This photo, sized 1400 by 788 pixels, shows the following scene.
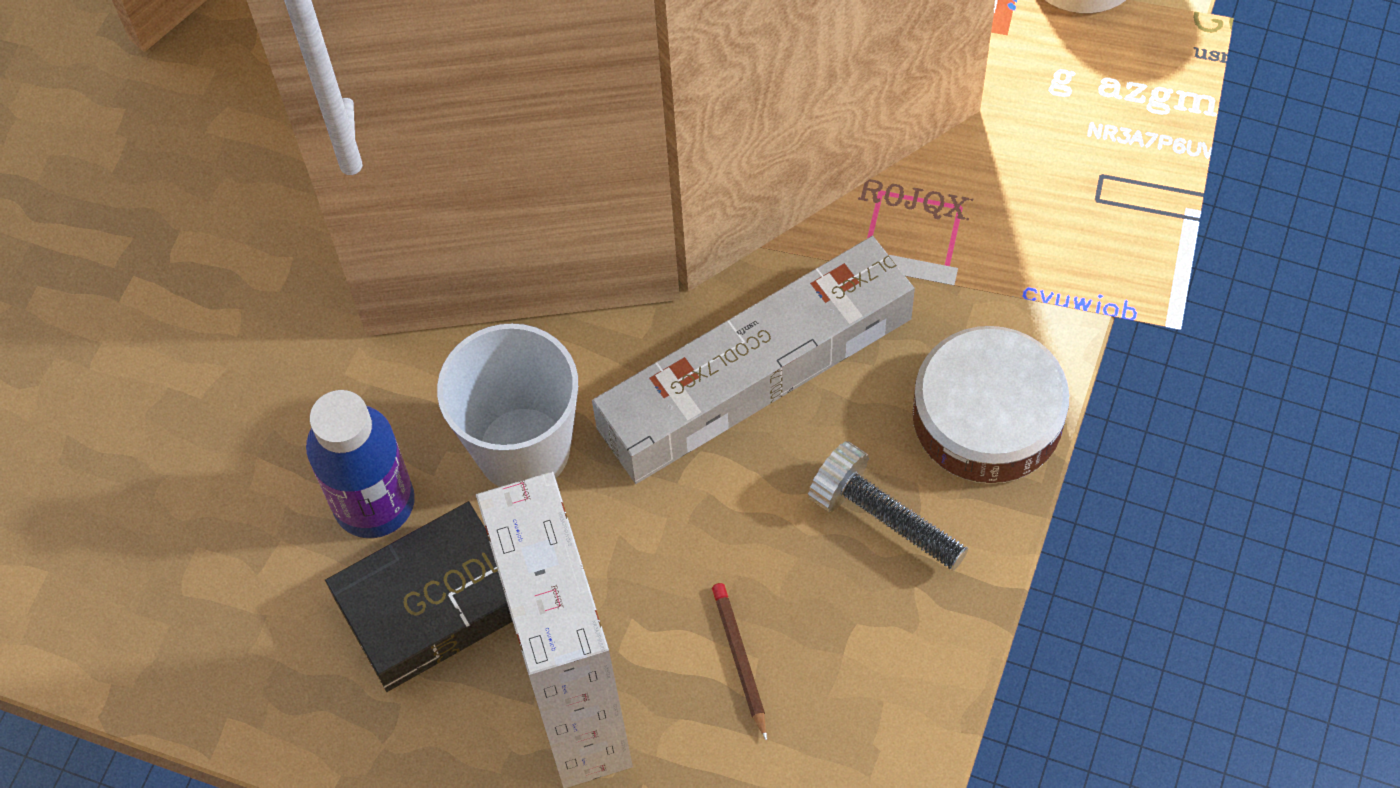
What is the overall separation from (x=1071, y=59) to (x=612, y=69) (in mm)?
394

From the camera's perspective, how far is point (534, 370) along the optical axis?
123.4cm

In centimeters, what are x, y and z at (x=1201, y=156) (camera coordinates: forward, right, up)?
(133.2, 30.0, 14.2)

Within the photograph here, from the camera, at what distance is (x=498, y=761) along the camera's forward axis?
3.871ft

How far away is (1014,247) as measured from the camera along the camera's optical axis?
130.8cm

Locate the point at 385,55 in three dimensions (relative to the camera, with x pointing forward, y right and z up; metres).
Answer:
(1.053, -0.149, 0.160)

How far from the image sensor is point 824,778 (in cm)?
117.0

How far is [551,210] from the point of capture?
3.915 feet

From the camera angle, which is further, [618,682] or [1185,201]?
[1185,201]

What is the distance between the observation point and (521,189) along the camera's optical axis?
1.171 m

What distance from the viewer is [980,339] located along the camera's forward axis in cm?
124.3

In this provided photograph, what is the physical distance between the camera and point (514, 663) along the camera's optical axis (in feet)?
3.950

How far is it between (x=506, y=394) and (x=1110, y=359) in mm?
1024

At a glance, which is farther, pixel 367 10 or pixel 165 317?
pixel 165 317

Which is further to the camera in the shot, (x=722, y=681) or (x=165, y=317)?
(x=165, y=317)

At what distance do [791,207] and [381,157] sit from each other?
27.4 cm

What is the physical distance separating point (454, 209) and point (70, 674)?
12.96 inches
